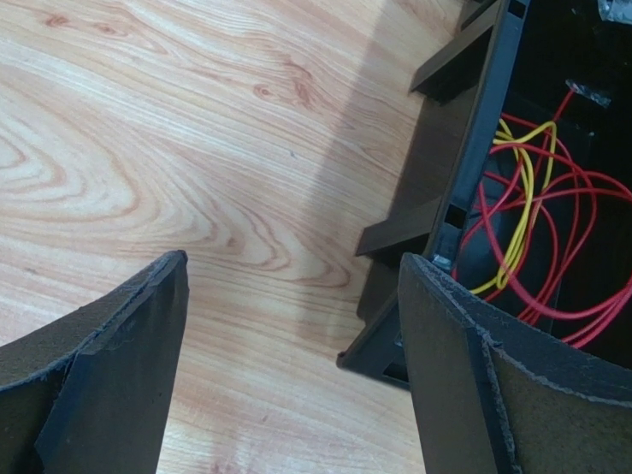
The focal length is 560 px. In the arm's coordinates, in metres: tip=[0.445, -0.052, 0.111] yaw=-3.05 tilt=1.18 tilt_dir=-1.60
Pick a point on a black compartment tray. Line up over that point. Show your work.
Black compartment tray: pixel (496, 67)
Going straight down, the gripper lands at: (232, 304)
Offset right in the picture ≈ 0.080 m
Offset up in the picture ≈ 0.081 m
Picture right, in the arm's axes = (cos(yaw), sin(yaw)) = (cos(-3.05), sin(-3.05)) = (-0.996, -0.091)
Picture up, in the arm's axes = (-sin(yaw), cos(yaw)) = (0.091, -0.996)
Move = offset right * picture right + offset up * picture up = 0.080 * (-0.996, -0.091) + 0.081 * (0.091, -0.996) = (-0.072, -0.088) m
Goal = tip + move = (0.445, -0.052) + (-0.072, -0.088) = (0.373, -0.140) m
Length of the move = sqrt((-0.072)^2 + (-0.088)^2) = 0.114 m
Already lined up (within 0.02 m)? 0.114 >= 0.02, so no
